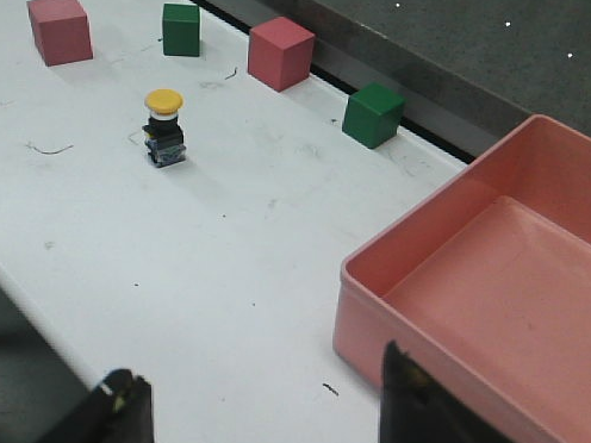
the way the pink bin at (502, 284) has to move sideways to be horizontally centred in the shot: left.
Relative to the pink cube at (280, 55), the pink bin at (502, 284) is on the right in the image.
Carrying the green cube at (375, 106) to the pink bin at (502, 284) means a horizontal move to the right in the frame.
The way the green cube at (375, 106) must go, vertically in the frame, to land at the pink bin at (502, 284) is down.
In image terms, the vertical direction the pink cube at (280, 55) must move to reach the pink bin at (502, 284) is down.
